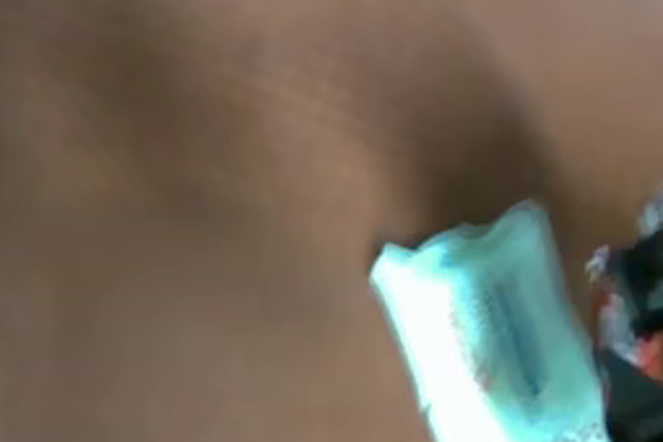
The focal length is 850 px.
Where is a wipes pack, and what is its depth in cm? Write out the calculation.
Position in the image: (471, 292)
Opposite edges: (424, 410), (589, 346)
Size in pixels = √((589 − 424)² + (410 − 346)²) = 177 px
Physical size ≈ 8.0 cm
Distance = focal length × physical size / size in pixels = 850 × 8.0 / 177 = 38.4 cm
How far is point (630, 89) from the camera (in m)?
0.44
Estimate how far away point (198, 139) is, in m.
0.34
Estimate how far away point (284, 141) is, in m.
0.36
